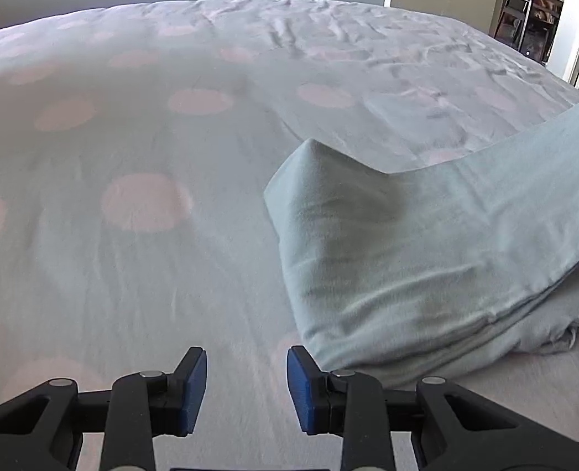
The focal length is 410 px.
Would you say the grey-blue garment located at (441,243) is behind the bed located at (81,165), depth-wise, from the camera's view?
No.
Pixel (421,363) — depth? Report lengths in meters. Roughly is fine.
That's 0.20 m.
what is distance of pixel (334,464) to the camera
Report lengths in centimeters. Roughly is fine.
Looks like 18 cm.
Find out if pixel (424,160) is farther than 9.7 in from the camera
Yes.
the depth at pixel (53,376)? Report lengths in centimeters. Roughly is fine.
Estimated at 19 cm.
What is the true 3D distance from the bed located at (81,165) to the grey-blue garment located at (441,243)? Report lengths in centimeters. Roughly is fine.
Estimated: 29 cm.
